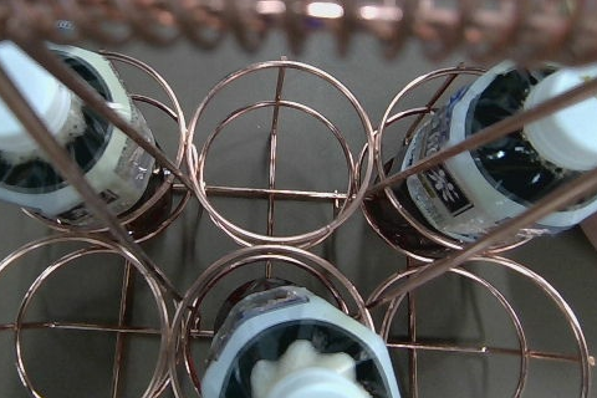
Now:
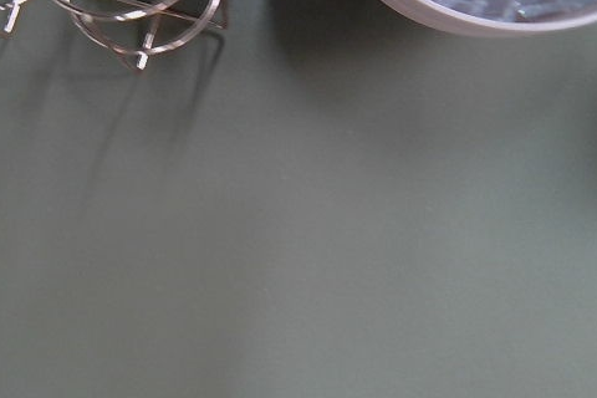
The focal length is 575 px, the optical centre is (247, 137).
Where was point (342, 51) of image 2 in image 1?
out of view
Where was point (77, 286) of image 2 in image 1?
out of view
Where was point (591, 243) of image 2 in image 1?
out of view
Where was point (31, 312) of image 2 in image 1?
out of view
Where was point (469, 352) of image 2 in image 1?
out of view
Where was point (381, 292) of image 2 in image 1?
out of view
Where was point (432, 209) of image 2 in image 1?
out of view
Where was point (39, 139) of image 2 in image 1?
out of view
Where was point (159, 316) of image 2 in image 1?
out of view
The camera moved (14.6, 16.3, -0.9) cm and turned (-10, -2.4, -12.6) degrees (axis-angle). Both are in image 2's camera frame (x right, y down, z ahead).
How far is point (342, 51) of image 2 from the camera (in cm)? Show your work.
Same point in image 1: out of view, so can't triangulate
Estimated depth ≈ 36.5 cm
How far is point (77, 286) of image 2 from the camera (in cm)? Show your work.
Same point in image 1: out of view, so can't triangulate
Estimated depth ≈ 35.1 cm
